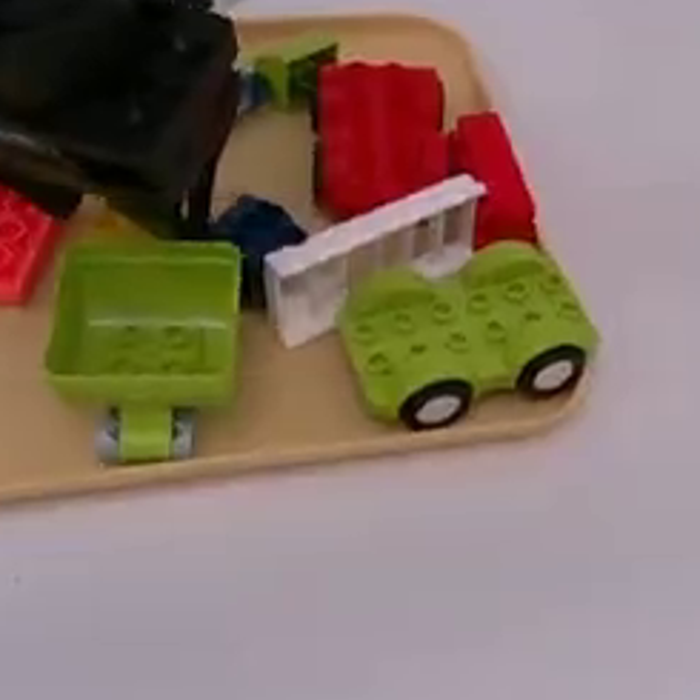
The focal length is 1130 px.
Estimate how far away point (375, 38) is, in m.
0.591
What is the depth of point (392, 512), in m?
0.407
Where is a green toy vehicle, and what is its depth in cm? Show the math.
Position in the image: (430, 344)
Opposite edges: (353, 365), (579, 303)
Span in the image = √((579 − 353)² + (365 − 303)²) = 234 px
Real span ≈ 9.1 cm
Depth = focal length × real span ÷ span in the image = 1130 × 9.1 ÷ 234 = 43.9 cm
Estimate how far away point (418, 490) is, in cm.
41.4
